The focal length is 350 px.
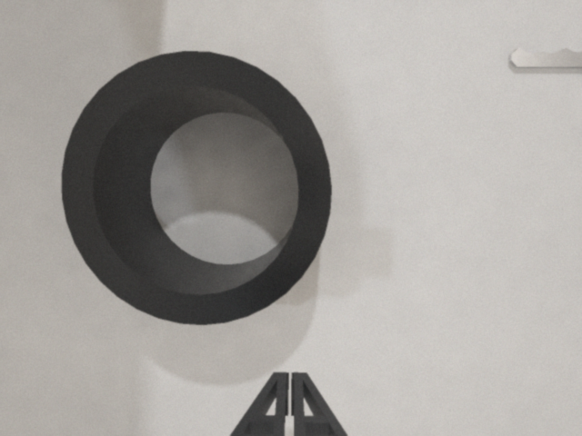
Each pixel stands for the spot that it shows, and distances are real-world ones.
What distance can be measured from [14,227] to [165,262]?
94 millimetres

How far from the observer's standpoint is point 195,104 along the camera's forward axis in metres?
0.150

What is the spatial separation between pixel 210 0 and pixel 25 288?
0.575 ft

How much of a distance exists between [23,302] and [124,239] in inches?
3.73

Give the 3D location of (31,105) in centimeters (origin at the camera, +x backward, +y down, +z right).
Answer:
(-17.5, -5.6, -13.0)

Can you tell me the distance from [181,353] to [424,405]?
0.130 m

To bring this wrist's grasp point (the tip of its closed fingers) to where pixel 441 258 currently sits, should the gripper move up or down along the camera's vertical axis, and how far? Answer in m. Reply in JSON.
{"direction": "up", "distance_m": 0.038}

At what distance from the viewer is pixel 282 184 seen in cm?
17.3

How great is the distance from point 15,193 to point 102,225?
0.287ft

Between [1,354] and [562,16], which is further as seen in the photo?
[1,354]

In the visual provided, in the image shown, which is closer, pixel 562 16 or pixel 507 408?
pixel 562 16

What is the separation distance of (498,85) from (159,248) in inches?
6.94

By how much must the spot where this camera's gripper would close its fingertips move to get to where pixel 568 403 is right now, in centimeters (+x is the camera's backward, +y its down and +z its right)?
(-5.3, 3.7, 14.3)

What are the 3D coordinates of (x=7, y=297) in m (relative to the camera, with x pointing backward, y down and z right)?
(-0.186, 0.042, -0.151)

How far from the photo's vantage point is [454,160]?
0.168 m

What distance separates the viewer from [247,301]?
0.130 metres

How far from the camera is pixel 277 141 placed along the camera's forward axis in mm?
171

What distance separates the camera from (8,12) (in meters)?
0.170

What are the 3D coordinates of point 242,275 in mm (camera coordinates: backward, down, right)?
(-148, 24, -21)

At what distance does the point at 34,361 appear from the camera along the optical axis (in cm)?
18.9

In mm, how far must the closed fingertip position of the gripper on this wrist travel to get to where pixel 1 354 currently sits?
171

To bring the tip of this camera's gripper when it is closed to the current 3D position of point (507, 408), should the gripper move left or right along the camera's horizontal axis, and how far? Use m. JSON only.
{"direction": "right", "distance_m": 0.112}

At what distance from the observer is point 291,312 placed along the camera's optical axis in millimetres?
180

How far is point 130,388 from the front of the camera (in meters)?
0.188
